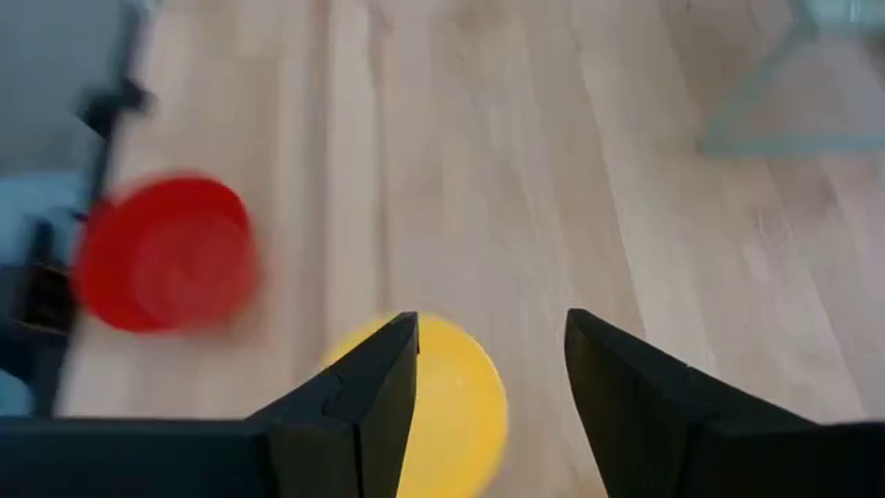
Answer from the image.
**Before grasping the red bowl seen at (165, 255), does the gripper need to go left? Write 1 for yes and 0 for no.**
1

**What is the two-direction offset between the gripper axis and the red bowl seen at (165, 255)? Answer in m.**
Left: 0.229 m and down: 0.069 m.

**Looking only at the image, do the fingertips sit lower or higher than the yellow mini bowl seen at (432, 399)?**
Higher.

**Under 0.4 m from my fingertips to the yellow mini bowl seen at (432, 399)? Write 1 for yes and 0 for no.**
1

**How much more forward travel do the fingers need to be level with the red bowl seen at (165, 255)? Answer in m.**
Roughly 0.228 m.

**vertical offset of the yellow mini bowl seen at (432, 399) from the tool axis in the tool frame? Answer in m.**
Down: 0.148 m.

